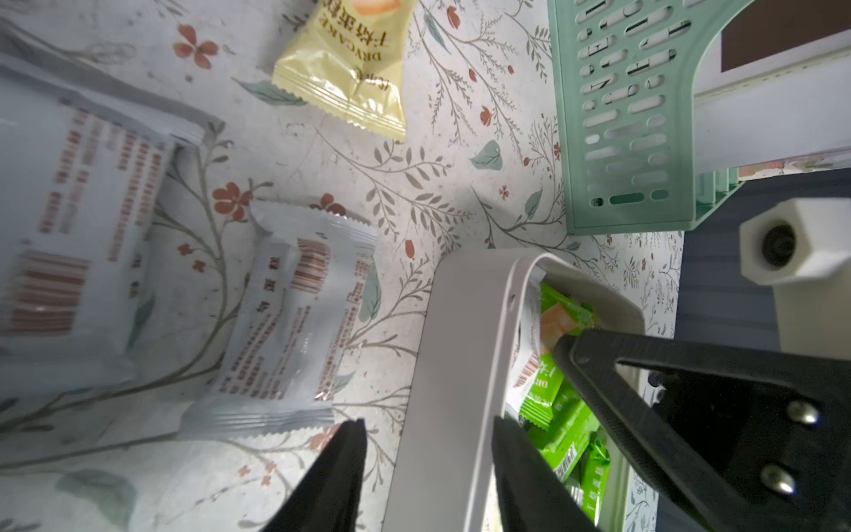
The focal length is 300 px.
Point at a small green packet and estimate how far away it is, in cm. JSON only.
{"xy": [595, 475], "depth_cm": 20.9}
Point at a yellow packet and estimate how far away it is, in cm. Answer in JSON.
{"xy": [338, 65], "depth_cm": 11.7}
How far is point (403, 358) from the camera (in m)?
0.164
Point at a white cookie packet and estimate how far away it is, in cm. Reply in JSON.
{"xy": [270, 392], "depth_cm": 10.6}
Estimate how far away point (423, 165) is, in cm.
16.9
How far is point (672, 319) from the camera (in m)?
0.525
